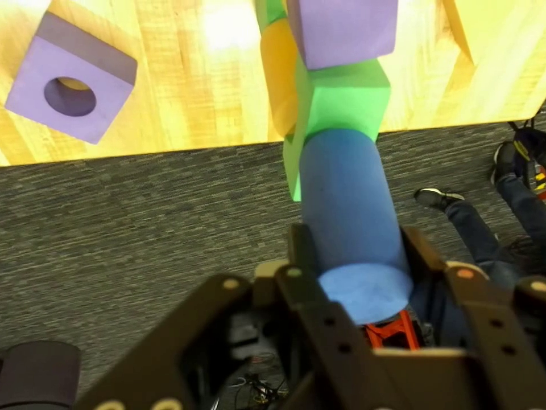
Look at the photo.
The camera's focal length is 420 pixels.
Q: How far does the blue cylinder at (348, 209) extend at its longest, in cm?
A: 8.8
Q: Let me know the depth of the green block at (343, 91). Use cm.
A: 18.2
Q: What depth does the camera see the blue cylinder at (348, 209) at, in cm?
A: 15.9
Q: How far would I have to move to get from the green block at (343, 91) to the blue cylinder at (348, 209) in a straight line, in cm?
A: 5.6
